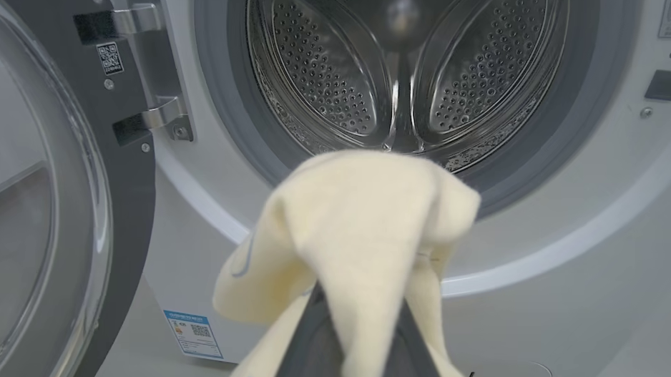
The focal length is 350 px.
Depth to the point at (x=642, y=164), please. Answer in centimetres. ~26 cm
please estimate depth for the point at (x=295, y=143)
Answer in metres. ~0.34 m
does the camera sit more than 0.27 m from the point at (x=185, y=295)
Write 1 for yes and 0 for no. 1
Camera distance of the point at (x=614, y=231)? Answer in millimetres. ~281 mm
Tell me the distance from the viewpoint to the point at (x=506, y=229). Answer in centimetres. ~32 cm
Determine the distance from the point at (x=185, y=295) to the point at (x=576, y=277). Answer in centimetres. ~43 cm
